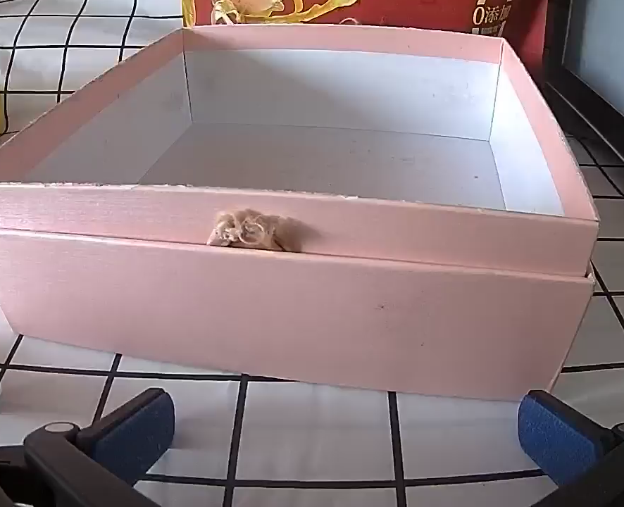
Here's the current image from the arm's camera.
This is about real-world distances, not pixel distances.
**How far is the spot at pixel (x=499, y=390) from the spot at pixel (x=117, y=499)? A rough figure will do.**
~12 centimeters

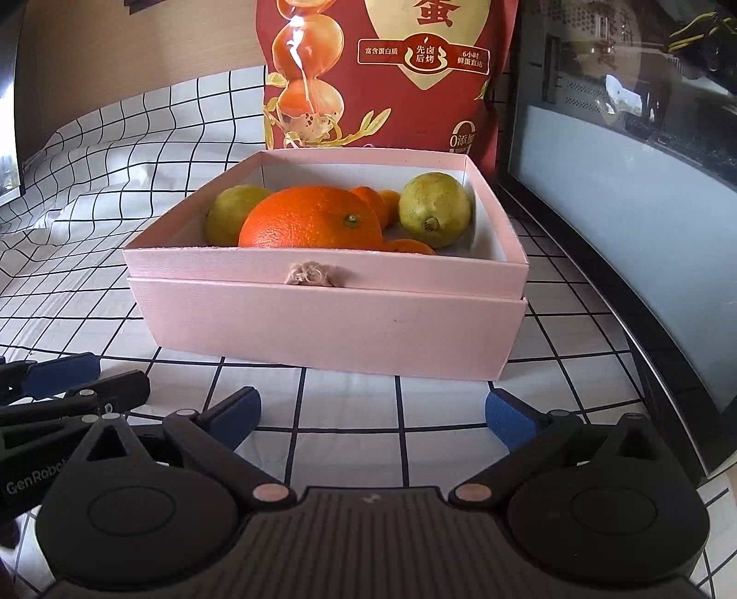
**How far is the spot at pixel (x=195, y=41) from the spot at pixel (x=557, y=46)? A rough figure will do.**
~45 centimeters

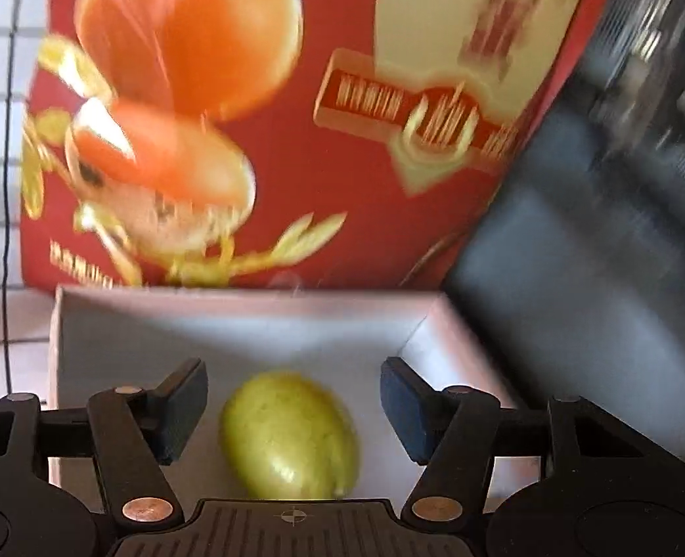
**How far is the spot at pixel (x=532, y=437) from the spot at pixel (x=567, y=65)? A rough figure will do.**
~22 centimeters

